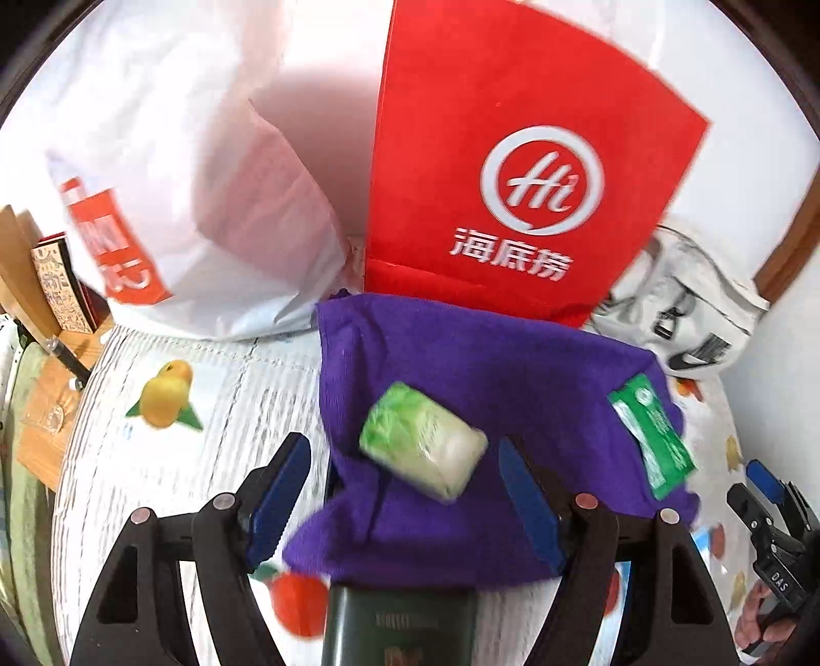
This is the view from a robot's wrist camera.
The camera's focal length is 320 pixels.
The pale green tissue pack at (422, 445) has a width of 2.2 in.
Between the pale green tissue pack at (422, 445) and the white plastic bag at (179, 204), the one more in the foreground is the white plastic bag.
For the dark green sachet at (651, 436) versus the red paper bag at (512, 169), the deeper object is the dark green sachet.
In the real world, the longest dimension of the pale green tissue pack at (422, 445) is about 3.1 in.
Looking at the purple towel at (491, 379) and the dark box at (400, 625), the camera sits closer to the dark box.
